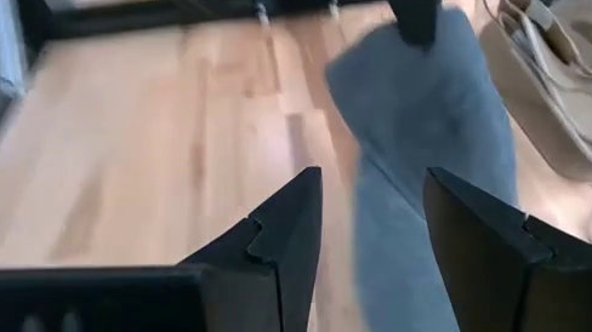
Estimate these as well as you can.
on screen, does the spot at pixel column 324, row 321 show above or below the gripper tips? below
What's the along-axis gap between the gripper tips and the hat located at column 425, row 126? 9.3 cm
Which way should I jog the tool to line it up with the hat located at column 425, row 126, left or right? right
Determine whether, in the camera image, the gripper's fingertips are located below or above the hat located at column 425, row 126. below
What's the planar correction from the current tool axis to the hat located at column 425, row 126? right: 3.2 cm / down: 2.1 cm
